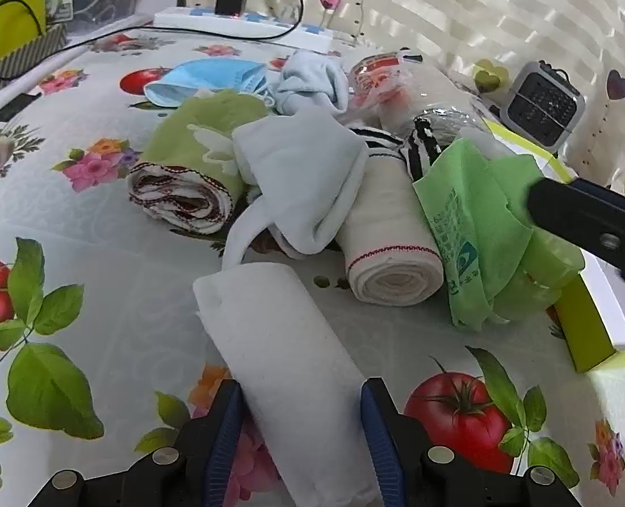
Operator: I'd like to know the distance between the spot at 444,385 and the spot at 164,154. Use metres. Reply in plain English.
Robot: They're about 0.173m apart.
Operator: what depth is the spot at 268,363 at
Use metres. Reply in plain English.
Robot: It's 0.115m away.
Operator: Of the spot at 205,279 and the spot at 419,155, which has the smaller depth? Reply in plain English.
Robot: The spot at 205,279 is in front.
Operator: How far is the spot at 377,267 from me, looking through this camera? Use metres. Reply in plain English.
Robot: About 0.138m.
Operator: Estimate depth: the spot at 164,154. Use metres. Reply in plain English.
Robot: That's 0.154m.
